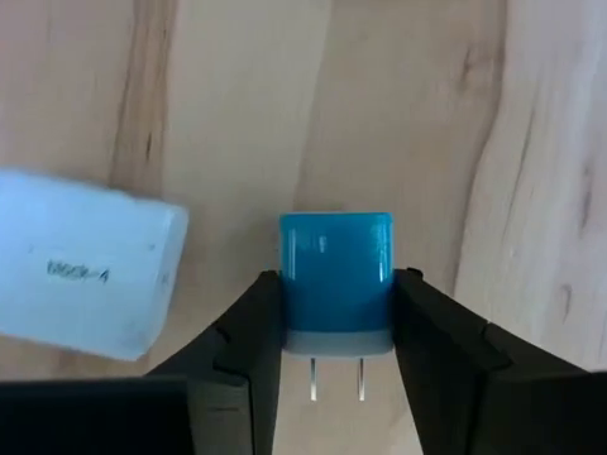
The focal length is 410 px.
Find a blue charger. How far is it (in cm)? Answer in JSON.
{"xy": [335, 281], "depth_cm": 9.8}
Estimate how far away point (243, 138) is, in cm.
12.4
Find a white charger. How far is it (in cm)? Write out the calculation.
Pixel: (63, 281)
Edges: (48, 344), (82, 182)
Size in the image = √((82 - 48)² + (344 - 182)²) = 166 px
Physical size ≈ 3.9 cm
Distance from the camera = focal length · physical size / size in the image = 410 · 3.9 / 166 = 9.6 cm
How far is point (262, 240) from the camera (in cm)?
12.7
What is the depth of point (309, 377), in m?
0.131
